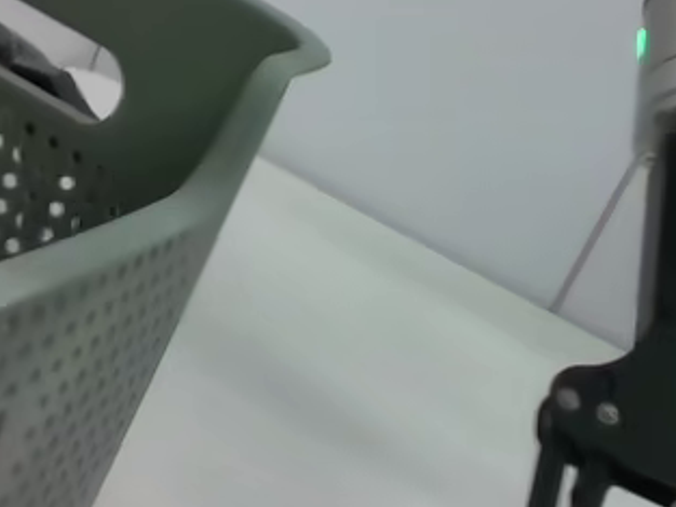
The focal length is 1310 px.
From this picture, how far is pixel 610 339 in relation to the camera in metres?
0.877

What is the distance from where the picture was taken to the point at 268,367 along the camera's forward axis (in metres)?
0.625

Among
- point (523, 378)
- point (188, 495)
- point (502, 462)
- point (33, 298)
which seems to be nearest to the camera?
point (33, 298)

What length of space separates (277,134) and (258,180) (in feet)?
0.173

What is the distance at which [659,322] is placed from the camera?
13.17 inches

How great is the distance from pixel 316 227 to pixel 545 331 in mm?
161

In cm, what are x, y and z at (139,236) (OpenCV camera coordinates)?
(-4.4, -0.4, 29.2)

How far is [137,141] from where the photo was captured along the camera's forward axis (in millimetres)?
424

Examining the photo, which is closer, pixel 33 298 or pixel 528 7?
pixel 33 298

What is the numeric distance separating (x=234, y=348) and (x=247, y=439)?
81 millimetres

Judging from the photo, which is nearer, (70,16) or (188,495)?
(70,16)

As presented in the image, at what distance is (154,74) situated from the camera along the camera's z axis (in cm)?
41.9

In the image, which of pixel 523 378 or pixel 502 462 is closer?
pixel 502 462

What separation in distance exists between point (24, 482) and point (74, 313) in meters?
0.055

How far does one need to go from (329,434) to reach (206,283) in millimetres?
130

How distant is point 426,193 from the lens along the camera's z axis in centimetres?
89.0

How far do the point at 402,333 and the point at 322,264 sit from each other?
0.075 m

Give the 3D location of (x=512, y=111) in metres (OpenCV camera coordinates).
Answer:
(0.113, -0.092, 0.856)

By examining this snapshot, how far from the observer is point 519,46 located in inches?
33.25

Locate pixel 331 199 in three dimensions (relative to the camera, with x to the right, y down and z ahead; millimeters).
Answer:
(-4, -37, 905)

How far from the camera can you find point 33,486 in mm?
331

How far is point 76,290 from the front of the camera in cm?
28.9

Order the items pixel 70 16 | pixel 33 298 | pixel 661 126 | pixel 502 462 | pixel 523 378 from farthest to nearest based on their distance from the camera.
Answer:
pixel 523 378
pixel 502 462
pixel 70 16
pixel 661 126
pixel 33 298
